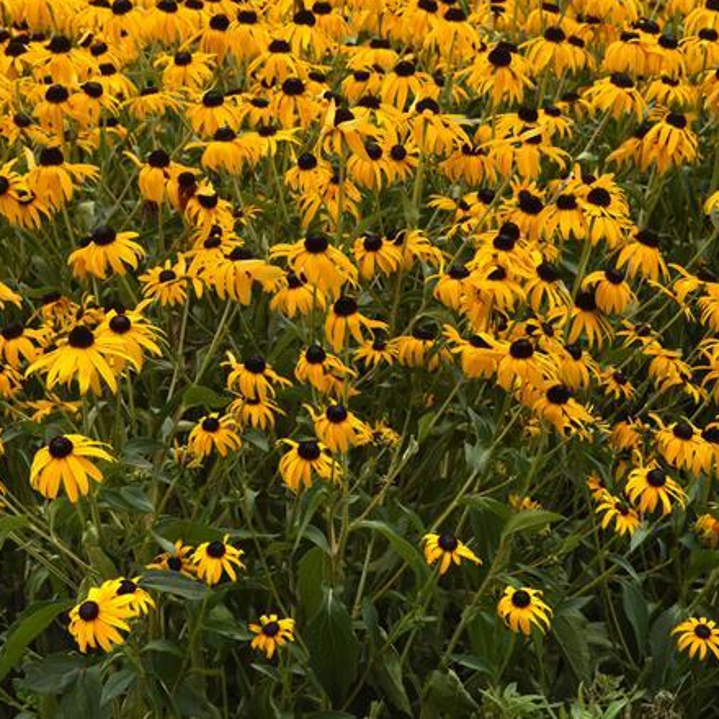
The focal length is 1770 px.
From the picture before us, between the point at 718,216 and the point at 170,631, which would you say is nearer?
the point at 170,631

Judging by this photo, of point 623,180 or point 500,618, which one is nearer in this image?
point 500,618

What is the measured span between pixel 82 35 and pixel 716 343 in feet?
6.56

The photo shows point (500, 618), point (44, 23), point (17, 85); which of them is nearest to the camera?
point (500, 618)

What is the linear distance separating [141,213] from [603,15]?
141 cm

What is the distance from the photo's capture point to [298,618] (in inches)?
128

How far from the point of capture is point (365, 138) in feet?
12.5

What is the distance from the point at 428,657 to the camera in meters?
3.54

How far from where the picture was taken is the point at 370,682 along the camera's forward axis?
340 centimetres

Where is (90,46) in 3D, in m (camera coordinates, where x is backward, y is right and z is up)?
(-4.54, -0.68, 0.80)

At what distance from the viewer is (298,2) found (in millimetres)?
5176

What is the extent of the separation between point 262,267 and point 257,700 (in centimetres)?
79

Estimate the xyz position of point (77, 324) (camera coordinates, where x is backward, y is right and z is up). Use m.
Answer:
(-3.17, -0.50, 0.06)

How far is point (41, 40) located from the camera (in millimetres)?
4650

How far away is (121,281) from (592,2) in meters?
1.76

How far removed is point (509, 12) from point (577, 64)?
685mm

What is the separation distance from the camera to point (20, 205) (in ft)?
12.1

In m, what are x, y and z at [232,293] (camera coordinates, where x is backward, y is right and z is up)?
(-3.27, -0.23, 0.12)

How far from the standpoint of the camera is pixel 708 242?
12.6ft

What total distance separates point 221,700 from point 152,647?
551mm

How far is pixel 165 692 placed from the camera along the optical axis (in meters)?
3.10

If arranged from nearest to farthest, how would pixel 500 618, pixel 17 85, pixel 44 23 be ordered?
1. pixel 500 618
2. pixel 17 85
3. pixel 44 23
